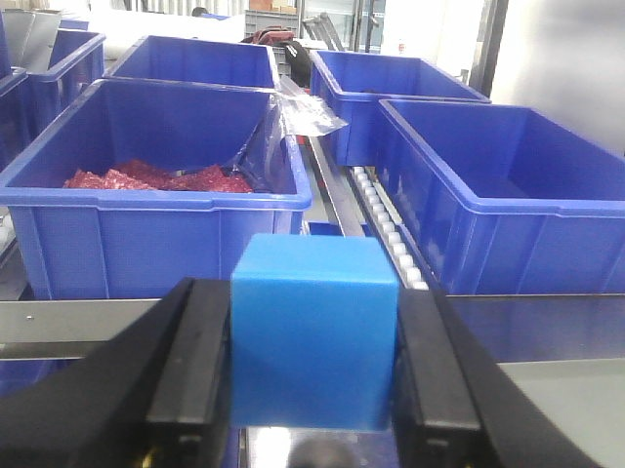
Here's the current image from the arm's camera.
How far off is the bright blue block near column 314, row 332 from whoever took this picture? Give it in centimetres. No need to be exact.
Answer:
That's 10 cm.
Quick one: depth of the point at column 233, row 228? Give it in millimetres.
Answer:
Approximately 578 mm.
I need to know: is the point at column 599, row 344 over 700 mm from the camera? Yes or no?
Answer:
No.
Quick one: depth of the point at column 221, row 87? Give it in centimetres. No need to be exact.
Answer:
Around 95 cm.
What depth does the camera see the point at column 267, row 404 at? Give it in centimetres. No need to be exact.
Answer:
11 cm, roughly.
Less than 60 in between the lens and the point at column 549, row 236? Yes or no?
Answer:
Yes.
